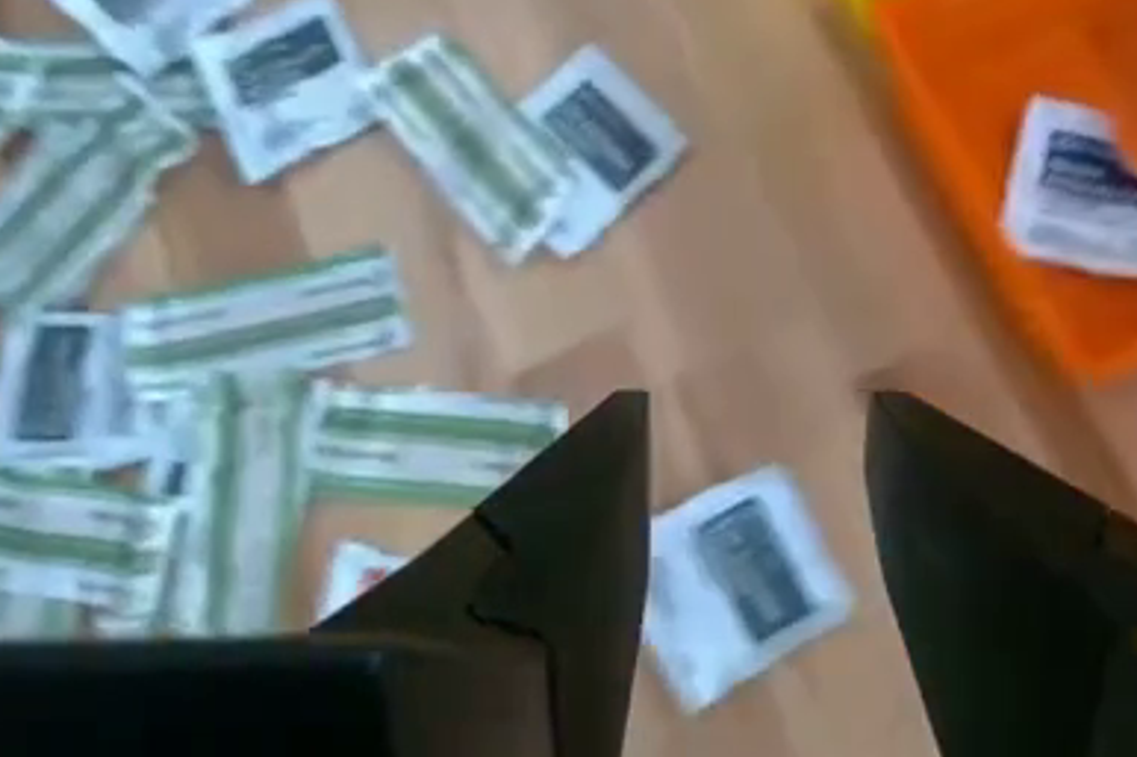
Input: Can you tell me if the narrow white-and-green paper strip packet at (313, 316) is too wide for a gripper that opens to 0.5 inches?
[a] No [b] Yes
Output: [b] Yes
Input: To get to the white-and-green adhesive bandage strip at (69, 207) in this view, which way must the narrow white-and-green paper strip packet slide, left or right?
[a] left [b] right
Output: [a] left
